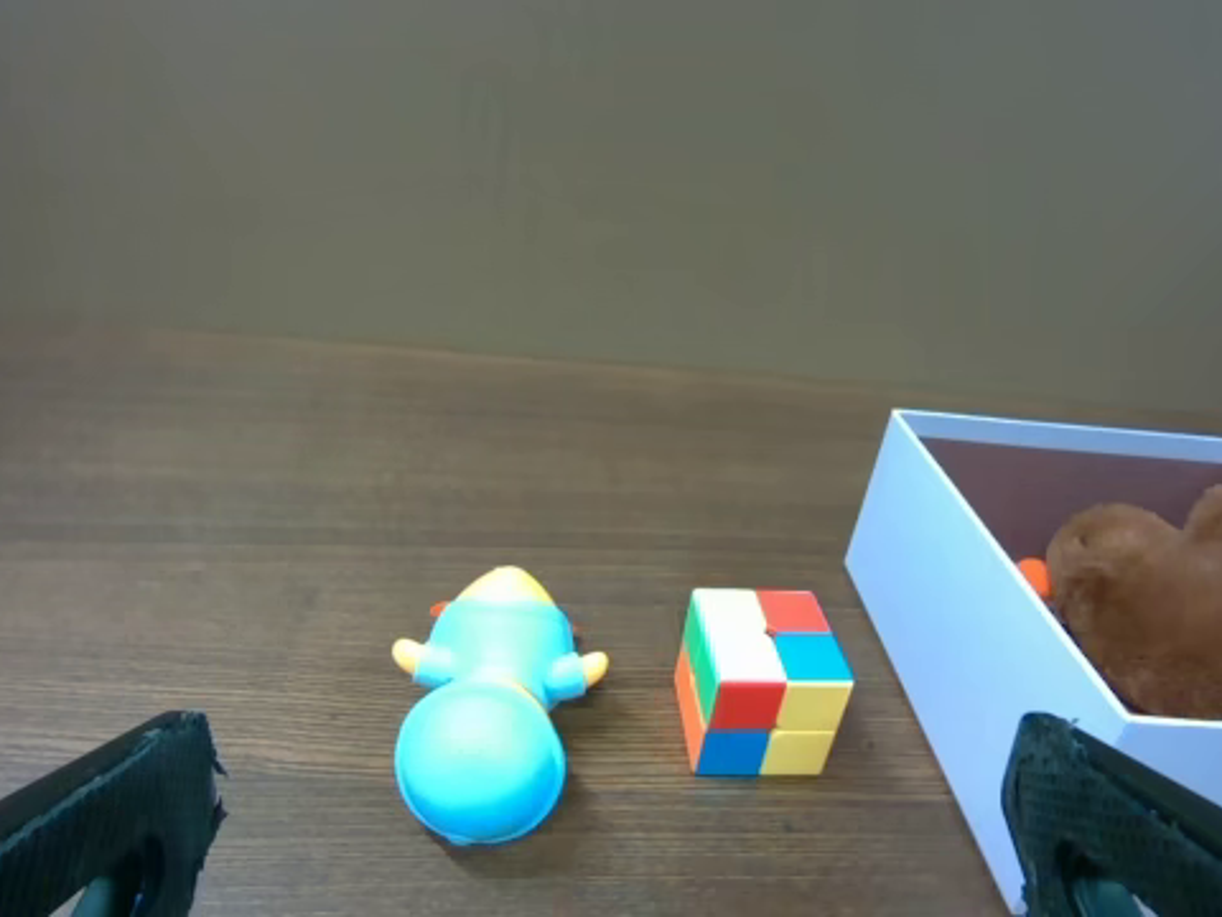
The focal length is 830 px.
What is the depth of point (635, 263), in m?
0.594
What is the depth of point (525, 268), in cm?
59.1
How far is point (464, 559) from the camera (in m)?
0.399
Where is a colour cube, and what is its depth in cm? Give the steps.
Position in the image: (762, 673)
Endpoints: (763, 592), (763, 773)
Span in pixels = 773 - 592 = 181 px
Physical span ≈ 6.6 cm
Depth = focal length × physical span / span in pixels = 830 × 6.6 / 181 = 30.3 cm
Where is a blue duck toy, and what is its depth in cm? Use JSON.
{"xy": [479, 765], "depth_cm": 24.7}
